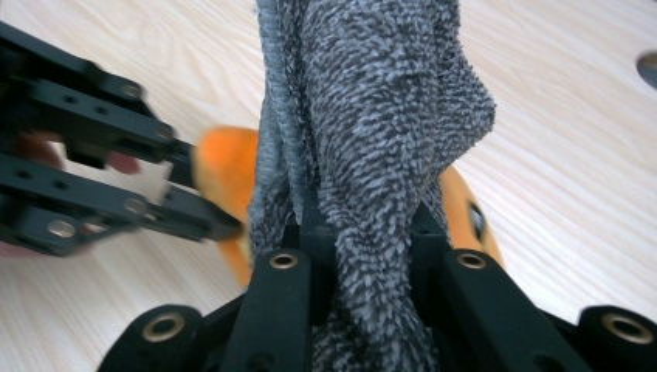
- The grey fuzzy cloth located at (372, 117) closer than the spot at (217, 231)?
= yes
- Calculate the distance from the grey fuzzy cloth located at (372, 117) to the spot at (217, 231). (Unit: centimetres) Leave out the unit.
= 9.1
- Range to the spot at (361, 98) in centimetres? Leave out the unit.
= 7.8
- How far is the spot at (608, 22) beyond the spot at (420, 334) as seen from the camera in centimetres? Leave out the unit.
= 23.6
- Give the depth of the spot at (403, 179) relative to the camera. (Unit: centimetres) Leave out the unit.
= 7.7
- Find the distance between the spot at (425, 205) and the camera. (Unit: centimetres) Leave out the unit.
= 9.0
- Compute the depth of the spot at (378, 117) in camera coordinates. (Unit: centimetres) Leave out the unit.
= 7.8
